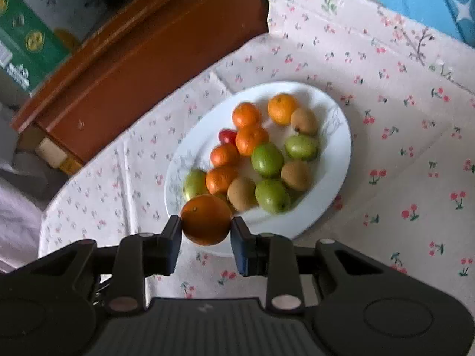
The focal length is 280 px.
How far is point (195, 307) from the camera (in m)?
0.055
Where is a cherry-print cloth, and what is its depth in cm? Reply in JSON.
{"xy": [419, 202], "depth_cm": 15.9}
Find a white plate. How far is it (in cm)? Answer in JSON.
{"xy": [330, 168], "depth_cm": 21.4}
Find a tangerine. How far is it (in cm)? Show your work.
Pixel: (246, 115)
Endpoints: (232, 117), (259, 110)
Size in pixels = sqrt((259 - 232)**2 + (117 - 110)**2) = 28 px
Actual size ~ 3.1 cm
Distance = focal length * actual size / size in pixels = 280 * 3.1 / 28 = 31.0 cm
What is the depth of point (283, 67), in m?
0.343
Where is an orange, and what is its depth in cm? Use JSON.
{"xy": [281, 106], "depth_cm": 26.2}
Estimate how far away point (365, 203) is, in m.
0.188
